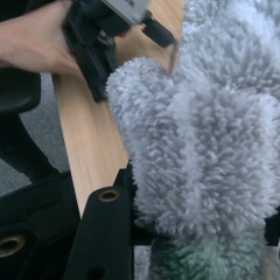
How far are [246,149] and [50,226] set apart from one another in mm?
375

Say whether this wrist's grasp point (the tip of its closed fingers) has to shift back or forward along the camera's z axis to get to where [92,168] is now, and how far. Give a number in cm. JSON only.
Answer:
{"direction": "forward", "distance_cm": 20.1}

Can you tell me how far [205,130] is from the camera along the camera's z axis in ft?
0.212

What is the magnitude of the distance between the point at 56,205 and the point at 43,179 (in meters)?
0.174

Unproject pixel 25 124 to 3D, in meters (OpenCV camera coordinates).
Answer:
(-0.470, -0.066, 1.117)

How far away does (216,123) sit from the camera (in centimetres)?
6.3

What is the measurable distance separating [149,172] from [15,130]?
39.3 cm

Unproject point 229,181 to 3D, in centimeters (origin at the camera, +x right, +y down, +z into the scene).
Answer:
(2.4, 1.1, 6.5)

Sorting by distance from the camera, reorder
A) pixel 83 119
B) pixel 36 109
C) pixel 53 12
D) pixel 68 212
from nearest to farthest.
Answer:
pixel 53 12 < pixel 83 119 < pixel 68 212 < pixel 36 109

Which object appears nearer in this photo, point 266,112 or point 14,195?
point 266,112

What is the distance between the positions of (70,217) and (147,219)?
32.6 cm

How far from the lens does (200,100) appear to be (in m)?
0.064

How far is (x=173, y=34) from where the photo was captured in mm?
364

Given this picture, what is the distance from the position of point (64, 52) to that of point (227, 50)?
24.6 centimetres

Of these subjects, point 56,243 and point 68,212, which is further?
point 68,212

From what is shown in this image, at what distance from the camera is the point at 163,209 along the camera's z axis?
0.238 ft

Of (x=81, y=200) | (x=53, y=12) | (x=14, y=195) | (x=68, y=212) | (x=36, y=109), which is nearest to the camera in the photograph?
(x=53, y=12)

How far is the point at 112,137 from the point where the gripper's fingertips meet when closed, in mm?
218

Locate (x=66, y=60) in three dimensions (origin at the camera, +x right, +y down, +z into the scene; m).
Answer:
(-0.077, -0.085, 0.280)

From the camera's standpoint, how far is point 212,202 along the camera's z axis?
0.067 metres

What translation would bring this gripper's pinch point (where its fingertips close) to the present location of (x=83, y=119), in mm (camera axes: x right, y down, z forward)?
(-95, -33, 229)

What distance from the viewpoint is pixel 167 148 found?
0.068m

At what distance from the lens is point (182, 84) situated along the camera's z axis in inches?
2.65

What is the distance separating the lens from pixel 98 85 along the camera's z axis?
0.897 ft

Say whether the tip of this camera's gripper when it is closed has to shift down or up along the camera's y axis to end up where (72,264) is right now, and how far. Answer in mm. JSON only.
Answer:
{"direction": "down", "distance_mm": 19}
